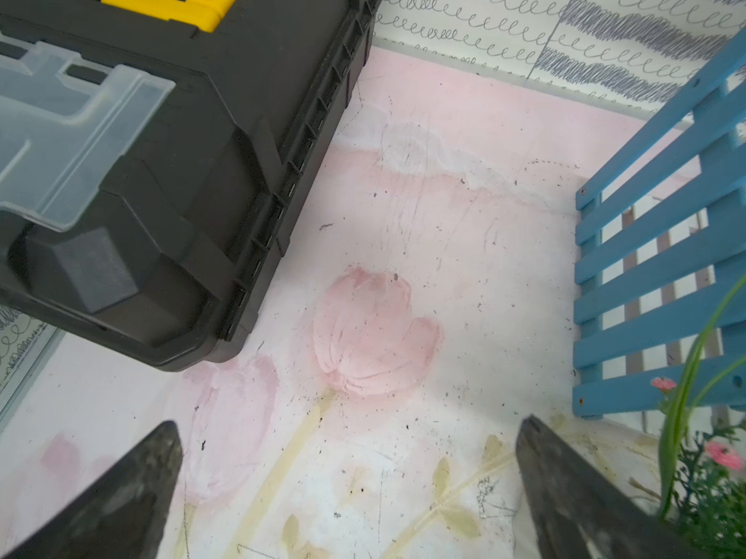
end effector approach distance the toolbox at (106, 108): 102 mm.
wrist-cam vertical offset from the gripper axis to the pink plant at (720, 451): Down: 35 mm.
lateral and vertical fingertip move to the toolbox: Left: 110 mm and up: 70 mm.
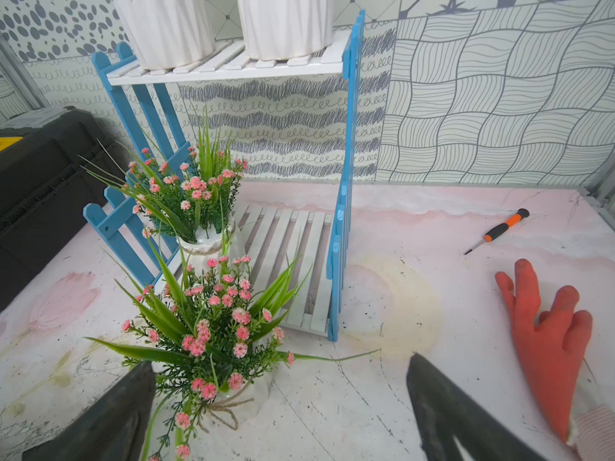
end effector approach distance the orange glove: 134 mm.
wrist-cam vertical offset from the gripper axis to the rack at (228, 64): Up: 107 mm.
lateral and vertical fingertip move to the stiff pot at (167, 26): Left: 109 mm and up: 137 mm.
